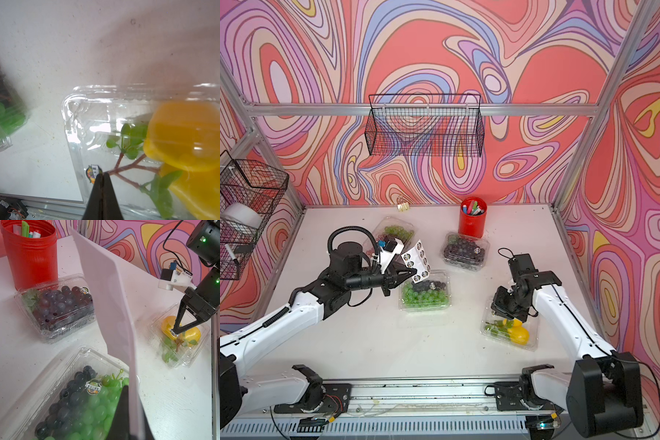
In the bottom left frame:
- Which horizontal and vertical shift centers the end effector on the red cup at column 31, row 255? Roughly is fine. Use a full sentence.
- Lining up the fingers on the red cup at column 31, row 255 means moving them 212 mm left and 46 mm up.
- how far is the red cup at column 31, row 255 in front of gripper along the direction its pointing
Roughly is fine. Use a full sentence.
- The axial distance from the jaws to the red cup at column 31, row 255 is 276 mm.
